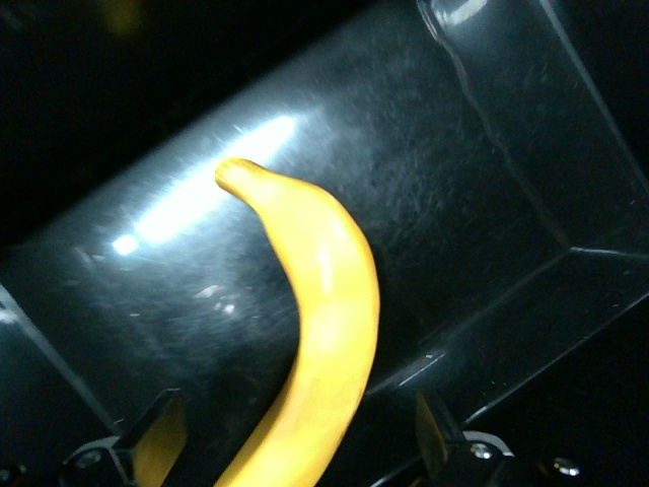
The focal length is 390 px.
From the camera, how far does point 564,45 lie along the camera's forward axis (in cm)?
19.5

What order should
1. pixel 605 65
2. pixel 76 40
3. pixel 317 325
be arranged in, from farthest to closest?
pixel 605 65
pixel 317 325
pixel 76 40

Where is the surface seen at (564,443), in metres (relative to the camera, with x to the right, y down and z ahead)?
(0.102, 0.085, 0.168)

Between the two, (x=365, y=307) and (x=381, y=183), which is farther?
(x=381, y=183)

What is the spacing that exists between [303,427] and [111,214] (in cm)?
13.1

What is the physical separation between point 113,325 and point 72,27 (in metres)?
0.131

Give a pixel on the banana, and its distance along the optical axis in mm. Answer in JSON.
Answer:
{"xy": [325, 304], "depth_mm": 159}

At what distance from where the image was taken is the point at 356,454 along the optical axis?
0.207 m

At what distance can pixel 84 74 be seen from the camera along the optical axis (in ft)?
0.428

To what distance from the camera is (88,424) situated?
0.628 feet

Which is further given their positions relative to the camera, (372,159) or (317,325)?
(372,159)

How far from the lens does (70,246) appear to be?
18.4cm

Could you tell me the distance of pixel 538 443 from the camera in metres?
0.176

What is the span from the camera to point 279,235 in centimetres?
16.6

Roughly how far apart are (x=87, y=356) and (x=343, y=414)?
0.127 metres

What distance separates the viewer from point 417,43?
189mm

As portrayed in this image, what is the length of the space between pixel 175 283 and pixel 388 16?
6.46 inches

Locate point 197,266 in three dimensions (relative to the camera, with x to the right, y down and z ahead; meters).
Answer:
(-0.063, 0.009, 0.190)
